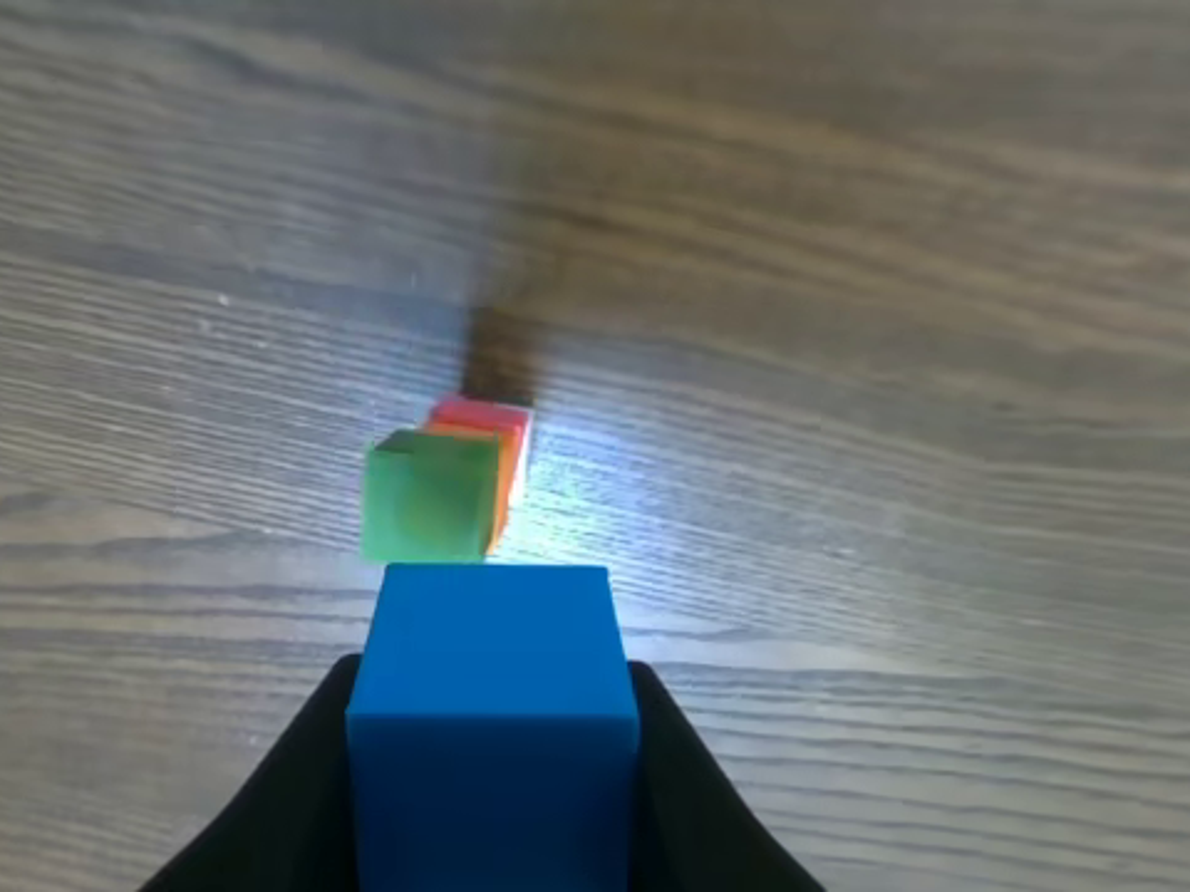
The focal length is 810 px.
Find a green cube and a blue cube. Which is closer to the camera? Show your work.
Green cube: pixel (430, 491), depth ~ 17.5 cm
Blue cube: pixel (489, 717), depth ~ 7.2 cm
Depths: 7.2 < 17.5
Closer to the camera: blue cube
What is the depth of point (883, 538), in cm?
26.5
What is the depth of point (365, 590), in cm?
28.7
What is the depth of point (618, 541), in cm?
27.4
